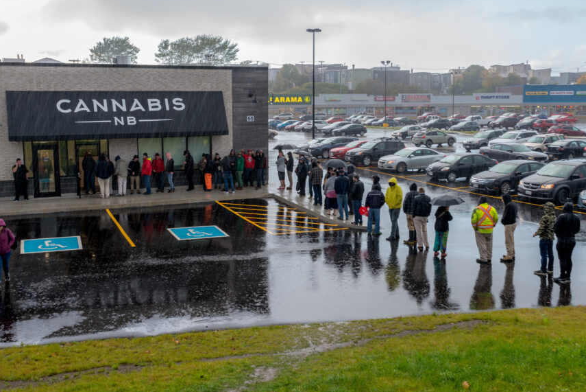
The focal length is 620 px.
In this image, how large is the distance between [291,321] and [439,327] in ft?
8.62

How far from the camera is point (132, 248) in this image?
17.1 meters

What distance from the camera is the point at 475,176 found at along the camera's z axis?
1084 inches

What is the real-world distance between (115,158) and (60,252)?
9.73m

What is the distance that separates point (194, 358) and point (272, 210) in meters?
13.8

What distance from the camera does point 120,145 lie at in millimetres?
26057

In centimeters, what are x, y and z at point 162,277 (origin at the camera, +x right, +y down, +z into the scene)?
(-300, 188, 1422)

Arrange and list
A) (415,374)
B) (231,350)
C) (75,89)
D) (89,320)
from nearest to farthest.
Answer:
(415,374)
(231,350)
(89,320)
(75,89)

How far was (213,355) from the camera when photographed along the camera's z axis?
366 inches

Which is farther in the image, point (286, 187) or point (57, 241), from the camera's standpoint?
point (286, 187)

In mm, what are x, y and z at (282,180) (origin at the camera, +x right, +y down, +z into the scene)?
(-445, -651, 26664)

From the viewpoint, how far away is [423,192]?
54.4 ft

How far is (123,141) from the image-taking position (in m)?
26.0

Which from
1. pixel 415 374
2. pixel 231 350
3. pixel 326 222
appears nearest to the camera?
pixel 415 374

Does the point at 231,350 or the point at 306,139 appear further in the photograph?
the point at 306,139

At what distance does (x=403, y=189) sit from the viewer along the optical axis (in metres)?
28.6

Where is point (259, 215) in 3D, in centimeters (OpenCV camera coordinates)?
(-119, 68, 2193)

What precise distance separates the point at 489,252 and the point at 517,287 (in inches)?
74.4

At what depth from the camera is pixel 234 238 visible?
18332 millimetres

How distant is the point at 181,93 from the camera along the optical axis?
2684 centimetres

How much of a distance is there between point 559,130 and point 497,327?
177 feet

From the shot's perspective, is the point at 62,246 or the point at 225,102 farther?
the point at 225,102

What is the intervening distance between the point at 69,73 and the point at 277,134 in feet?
138
